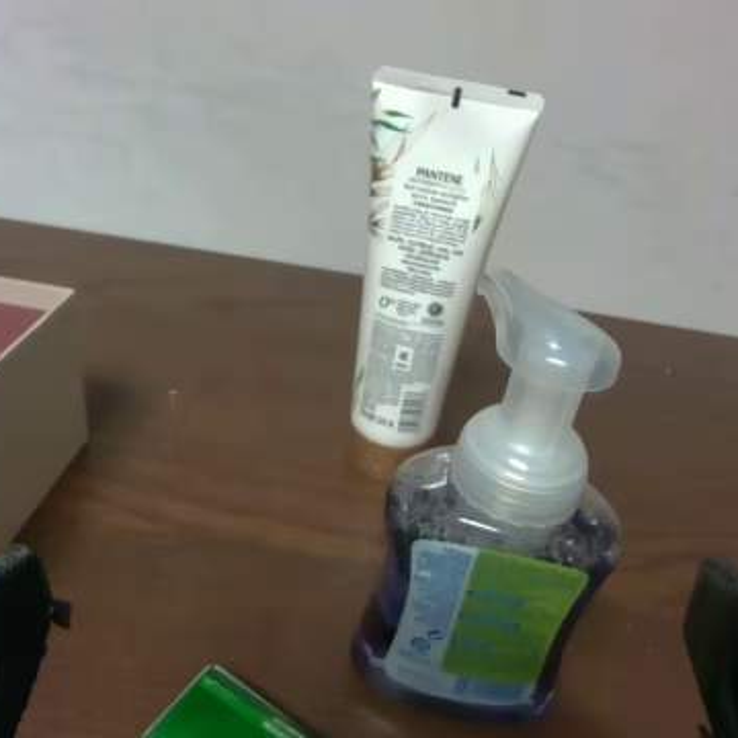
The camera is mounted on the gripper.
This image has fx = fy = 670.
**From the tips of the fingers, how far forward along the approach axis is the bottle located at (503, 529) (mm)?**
92 mm

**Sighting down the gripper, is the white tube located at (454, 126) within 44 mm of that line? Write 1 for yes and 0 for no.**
0

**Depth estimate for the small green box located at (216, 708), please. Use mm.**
224 mm

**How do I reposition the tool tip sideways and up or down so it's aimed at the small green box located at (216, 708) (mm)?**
left by 49 mm / down by 127 mm

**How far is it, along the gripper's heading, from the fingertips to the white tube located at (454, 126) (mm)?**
239 mm

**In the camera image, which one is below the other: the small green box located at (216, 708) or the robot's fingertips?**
the small green box located at (216, 708)

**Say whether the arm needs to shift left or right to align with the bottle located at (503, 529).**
right

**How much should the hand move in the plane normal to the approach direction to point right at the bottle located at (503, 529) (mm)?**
right by 43 mm / down by 58 mm

